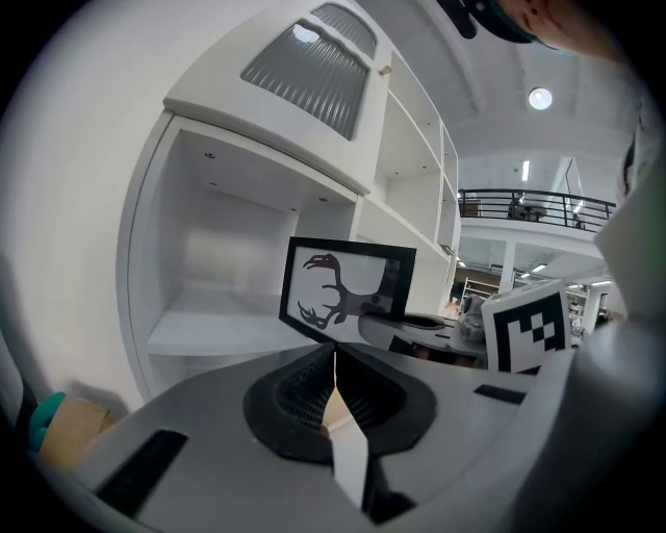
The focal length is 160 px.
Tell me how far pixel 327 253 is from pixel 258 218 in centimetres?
25.4

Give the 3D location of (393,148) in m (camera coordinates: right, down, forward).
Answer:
(0.211, -0.423, 0.465)

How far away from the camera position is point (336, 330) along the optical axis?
7.94 inches

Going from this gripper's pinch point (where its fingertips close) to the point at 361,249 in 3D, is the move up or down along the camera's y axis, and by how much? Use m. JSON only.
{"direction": "up", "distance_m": 0.074}

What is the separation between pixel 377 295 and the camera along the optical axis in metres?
0.176

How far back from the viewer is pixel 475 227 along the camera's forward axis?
3.877 meters

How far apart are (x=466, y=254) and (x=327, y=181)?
6011mm

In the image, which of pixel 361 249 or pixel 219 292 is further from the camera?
pixel 219 292

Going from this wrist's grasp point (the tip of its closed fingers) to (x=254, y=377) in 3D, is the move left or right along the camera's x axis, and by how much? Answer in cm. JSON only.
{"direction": "left", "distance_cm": 4.3}

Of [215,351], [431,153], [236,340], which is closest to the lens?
[215,351]

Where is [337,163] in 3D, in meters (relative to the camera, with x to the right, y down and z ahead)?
(0.004, -0.140, 0.193)

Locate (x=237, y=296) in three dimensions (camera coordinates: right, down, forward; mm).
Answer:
(-230, 71, 333)

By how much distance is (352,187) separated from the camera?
0.233m

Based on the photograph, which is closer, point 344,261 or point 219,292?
point 344,261

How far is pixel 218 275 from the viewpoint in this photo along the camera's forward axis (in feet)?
1.074

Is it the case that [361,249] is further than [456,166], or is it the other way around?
[456,166]

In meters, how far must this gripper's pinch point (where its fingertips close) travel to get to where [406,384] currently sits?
0.063

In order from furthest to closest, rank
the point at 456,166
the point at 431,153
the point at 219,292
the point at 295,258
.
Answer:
the point at 456,166, the point at 431,153, the point at 219,292, the point at 295,258

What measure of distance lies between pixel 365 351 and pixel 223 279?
383 millimetres

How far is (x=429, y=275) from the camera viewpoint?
0.764 metres

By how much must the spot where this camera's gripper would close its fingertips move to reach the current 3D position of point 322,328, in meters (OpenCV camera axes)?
(-0.027, 0.037, 0.106)

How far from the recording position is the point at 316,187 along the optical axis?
0.221 m

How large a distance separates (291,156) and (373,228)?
12.87 inches

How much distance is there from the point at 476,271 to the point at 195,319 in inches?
253.97

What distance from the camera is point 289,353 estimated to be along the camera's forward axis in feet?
0.279

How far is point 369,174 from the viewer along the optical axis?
0.233 metres

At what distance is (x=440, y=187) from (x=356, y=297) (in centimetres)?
59.4
